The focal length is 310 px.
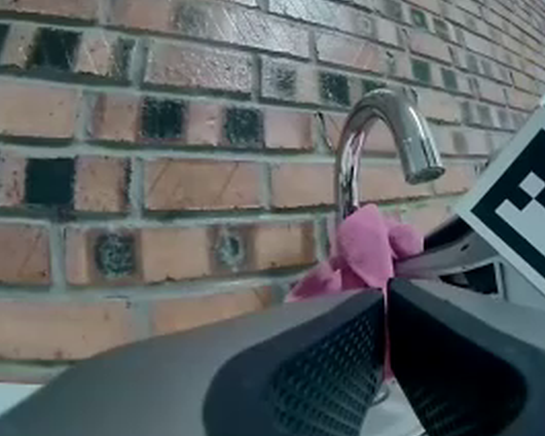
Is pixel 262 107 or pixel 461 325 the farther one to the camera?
pixel 262 107

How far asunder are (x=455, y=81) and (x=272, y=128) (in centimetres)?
37.8

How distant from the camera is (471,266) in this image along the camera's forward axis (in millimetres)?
146

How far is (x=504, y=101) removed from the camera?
512 millimetres

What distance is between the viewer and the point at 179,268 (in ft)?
0.99

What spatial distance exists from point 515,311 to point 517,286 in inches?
2.47

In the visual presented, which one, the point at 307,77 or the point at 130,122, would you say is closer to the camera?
the point at 130,122

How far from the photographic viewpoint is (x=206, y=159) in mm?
315

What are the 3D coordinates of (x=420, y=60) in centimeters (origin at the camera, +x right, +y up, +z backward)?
(23.8, 26.1, -42.8)

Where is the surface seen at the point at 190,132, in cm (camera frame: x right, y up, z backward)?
(-8.4, 8.1, -31.1)

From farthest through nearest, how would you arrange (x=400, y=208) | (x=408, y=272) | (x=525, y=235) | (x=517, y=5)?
(x=517, y=5), (x=400, y=208), (x=408, y=272), (x=525, y=235)

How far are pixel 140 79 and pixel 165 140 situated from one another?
0.221ft

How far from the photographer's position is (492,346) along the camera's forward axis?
0.07 m

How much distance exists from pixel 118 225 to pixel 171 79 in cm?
14.8

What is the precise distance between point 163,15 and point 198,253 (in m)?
0.25

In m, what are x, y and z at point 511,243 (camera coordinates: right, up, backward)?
(0.101, -0.017, -0.111)

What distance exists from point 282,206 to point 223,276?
3.59 inches

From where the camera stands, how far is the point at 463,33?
485mm

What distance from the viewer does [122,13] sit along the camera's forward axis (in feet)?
0.95

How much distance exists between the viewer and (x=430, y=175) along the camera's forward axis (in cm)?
15.1

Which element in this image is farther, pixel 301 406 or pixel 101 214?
pixel 101 214

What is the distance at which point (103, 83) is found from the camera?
0.935ft

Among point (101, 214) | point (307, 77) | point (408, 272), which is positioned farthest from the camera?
point (307, 77)
